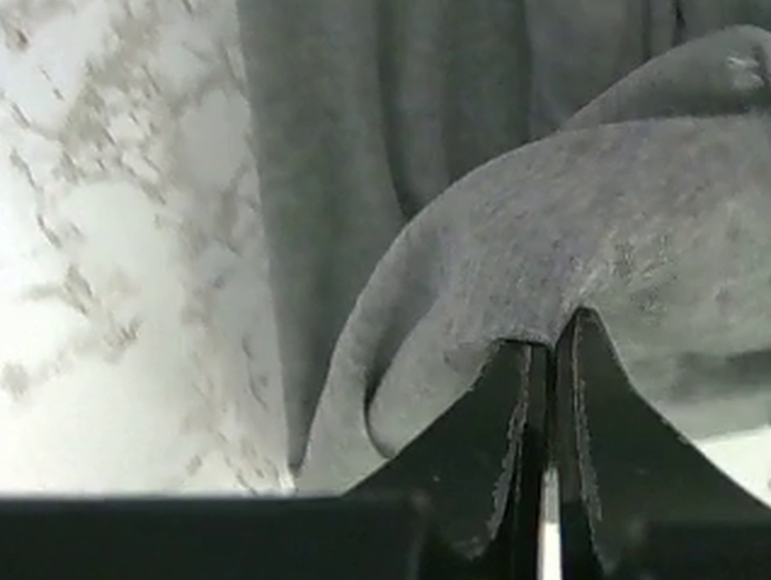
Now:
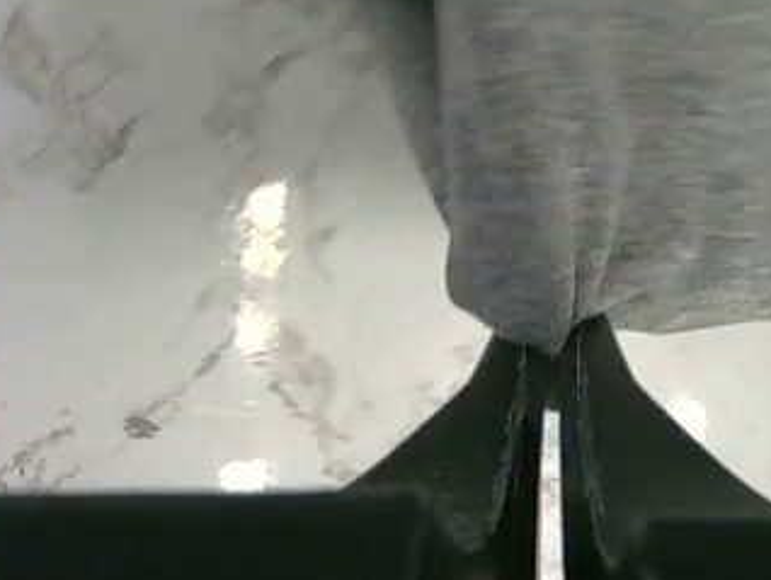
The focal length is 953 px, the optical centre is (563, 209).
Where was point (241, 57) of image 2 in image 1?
[200, 281]
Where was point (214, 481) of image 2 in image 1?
hidden
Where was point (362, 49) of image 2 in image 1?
[273, 269]
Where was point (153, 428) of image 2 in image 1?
hidden
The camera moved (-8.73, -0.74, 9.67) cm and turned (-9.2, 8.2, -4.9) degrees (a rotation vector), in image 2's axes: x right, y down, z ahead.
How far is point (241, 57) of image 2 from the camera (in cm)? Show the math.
In image 1: (200, 281)
Lens distortion: small
With the camera's turn undone = (200, 281) rotated by (9.2, -8.2, 4.9) degrees = (33, 87)
Disparity in x = 33 - 241 = -208 px
Pixels from centre = 33 - 563 = -530 px
Depth = (focal length × move right - pixels from centre × move ahead) / disparity = (953 × (-8.73) - (-530) × 9.67) / (-208) = (-8319.69 - (-5125.1)) / (-208) = -3194.59 / (-208) = 15.4 cm
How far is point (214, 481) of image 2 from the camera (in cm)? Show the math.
In image 1: hidden, so can't triangulate
Depth ≈ 18.2 cm
